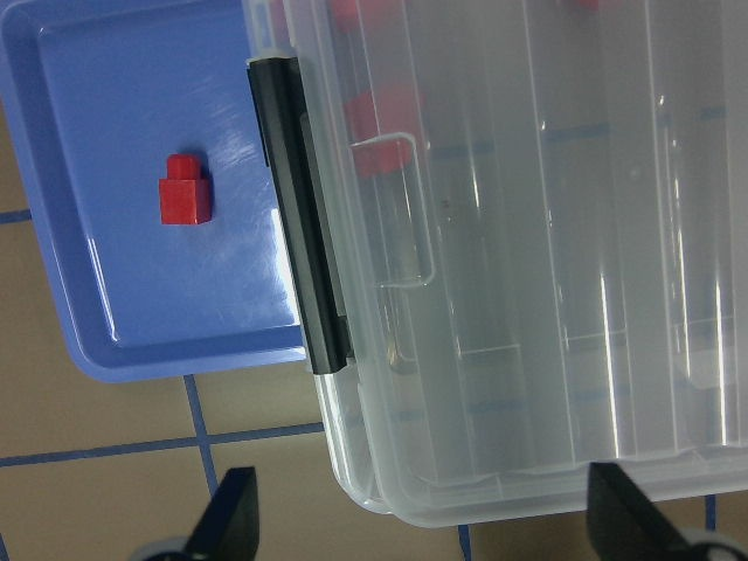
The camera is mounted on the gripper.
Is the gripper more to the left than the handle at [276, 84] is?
no
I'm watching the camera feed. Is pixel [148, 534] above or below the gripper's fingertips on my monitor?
below
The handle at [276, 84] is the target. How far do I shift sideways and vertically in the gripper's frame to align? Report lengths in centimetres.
left 6.5 cm, up 14.7 cm
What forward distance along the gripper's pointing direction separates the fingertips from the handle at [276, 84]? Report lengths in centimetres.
13.7 cm
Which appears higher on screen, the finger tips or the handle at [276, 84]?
the handle at [276, 84]
